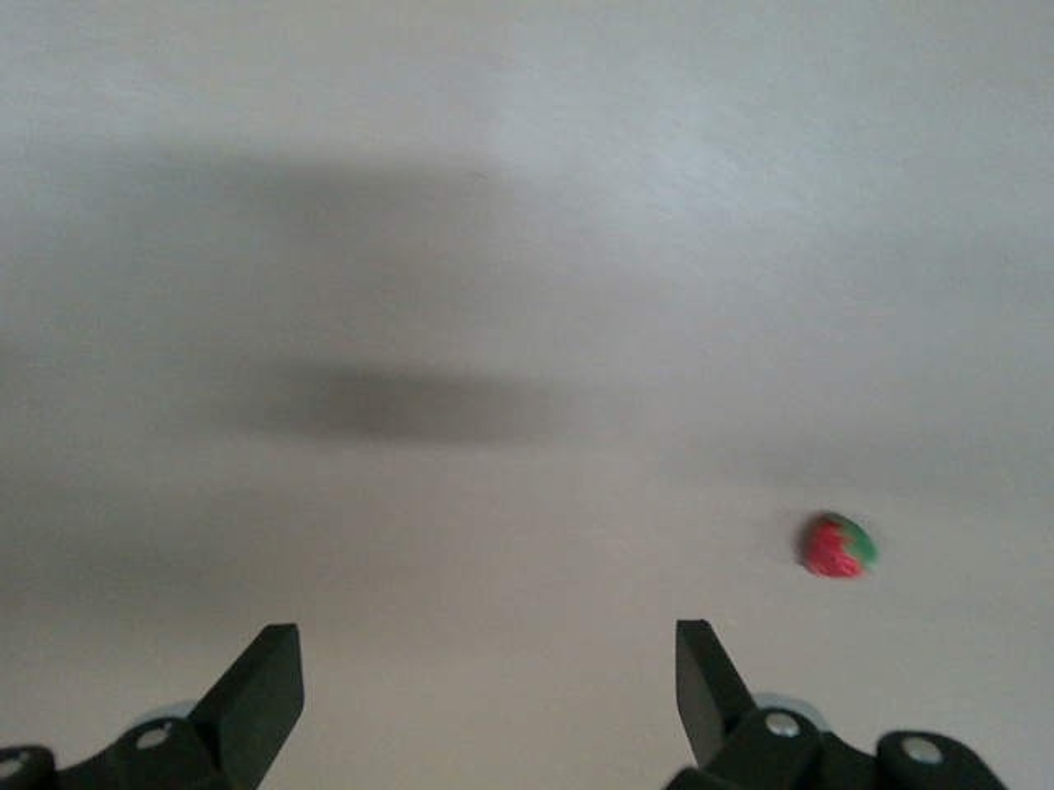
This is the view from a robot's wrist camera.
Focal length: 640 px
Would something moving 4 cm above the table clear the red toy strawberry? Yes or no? Yes
